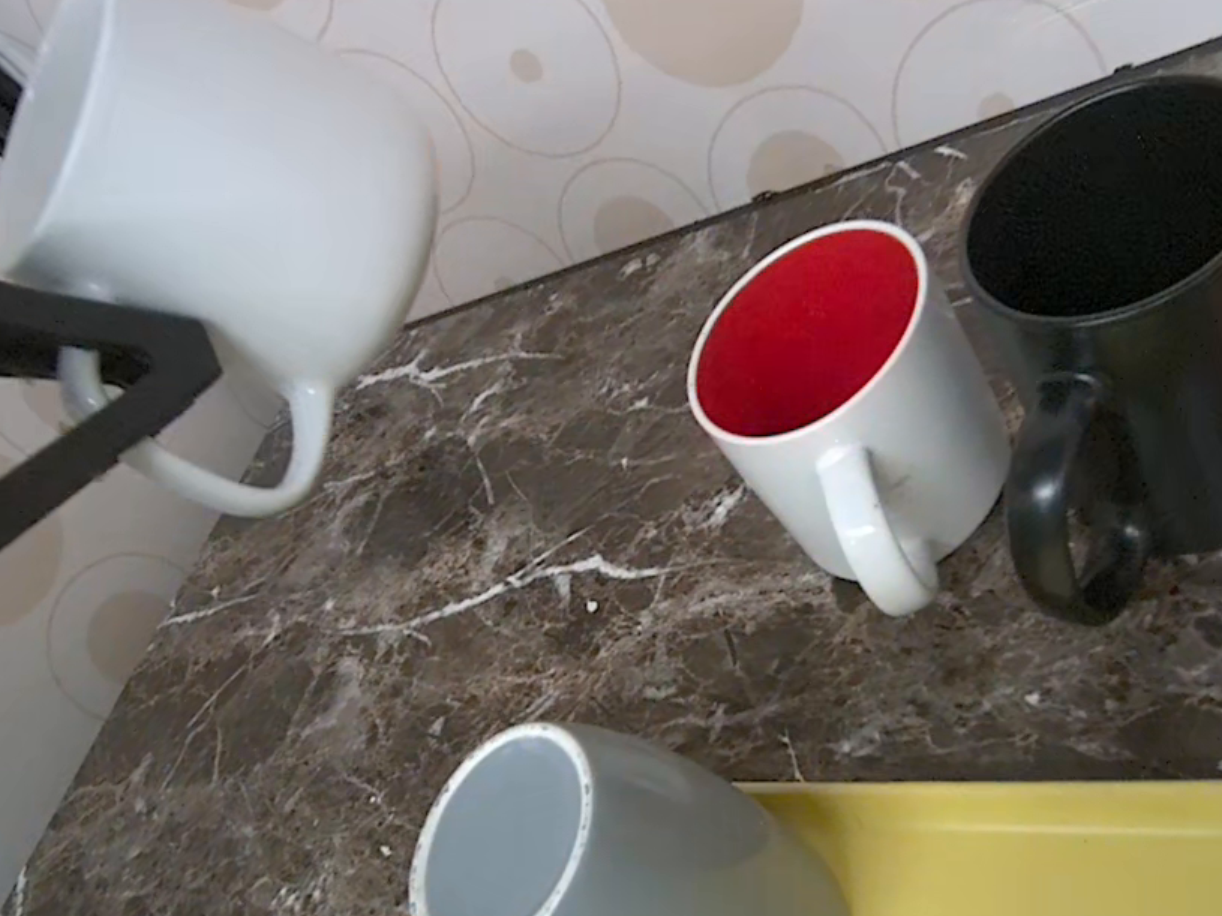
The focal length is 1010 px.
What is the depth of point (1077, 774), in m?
0.276
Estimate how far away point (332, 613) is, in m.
0.519
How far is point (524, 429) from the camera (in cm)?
52.2
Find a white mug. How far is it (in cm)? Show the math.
Position in the image: (219, 194)
Edge pixels: (6, 149), (388, 341)
Size in pixels = √((388 - 6)² + (341 - 149)²) = 428 px
Actual size ≈ 10.7 cm
Distance = focal length × actual size / size in pixels = 1010 × 10.7 / 428 = 25.2 cm
